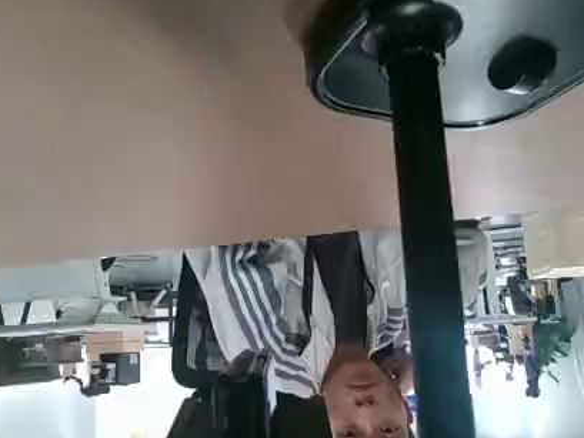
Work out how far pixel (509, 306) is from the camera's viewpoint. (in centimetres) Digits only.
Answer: 556.4
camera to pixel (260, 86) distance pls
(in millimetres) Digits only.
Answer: 283
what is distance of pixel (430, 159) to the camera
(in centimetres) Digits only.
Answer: 20.3
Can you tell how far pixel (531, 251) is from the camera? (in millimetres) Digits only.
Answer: 2163
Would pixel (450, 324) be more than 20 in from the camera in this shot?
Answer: No
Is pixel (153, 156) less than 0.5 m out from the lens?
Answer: Yes
